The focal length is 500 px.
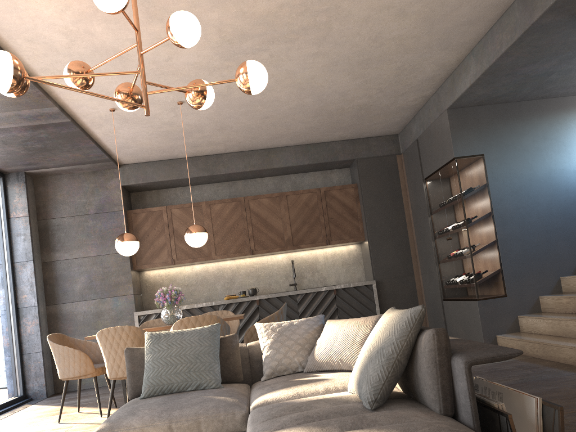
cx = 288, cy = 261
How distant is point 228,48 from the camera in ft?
13.9

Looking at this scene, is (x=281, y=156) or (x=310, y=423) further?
(x=281, y=156)

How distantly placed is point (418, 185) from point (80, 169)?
4663 millimetres

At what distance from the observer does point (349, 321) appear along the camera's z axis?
3.32 metres

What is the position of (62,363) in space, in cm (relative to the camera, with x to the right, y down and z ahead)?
(-213, 97, 470)

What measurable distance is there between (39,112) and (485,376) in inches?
190

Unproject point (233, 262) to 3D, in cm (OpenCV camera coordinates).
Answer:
(-82, 1, 754)

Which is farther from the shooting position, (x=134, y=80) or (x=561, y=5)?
(x=561, y=5)

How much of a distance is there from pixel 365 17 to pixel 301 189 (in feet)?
12.4

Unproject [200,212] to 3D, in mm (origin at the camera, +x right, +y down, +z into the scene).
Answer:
(-1272, -707, 7222)

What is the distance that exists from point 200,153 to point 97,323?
2765 mm

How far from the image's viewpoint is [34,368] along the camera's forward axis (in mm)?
6446

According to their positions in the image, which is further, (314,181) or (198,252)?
(314,181)

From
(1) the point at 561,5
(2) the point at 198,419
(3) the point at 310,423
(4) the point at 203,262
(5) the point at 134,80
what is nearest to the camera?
(3) the point at 310,423

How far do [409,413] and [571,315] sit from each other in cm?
371

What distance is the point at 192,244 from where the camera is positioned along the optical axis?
5.04 metres

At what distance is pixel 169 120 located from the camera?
5669 millimetres

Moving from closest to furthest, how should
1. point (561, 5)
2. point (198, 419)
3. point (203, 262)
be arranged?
1. point (198, 419)
2. point (561, 5)
3. point (203, 262)

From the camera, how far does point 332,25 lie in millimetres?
4089

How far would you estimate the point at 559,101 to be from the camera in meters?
5.74

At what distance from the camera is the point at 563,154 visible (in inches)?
224

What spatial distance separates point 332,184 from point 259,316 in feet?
7.66

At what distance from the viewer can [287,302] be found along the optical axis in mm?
6988
